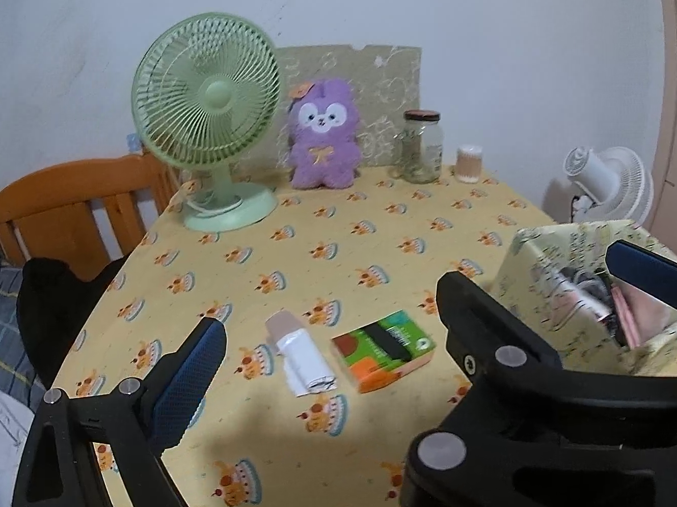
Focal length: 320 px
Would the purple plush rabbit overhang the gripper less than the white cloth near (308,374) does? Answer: no
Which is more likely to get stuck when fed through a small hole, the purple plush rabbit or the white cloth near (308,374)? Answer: the purple plush rabbit
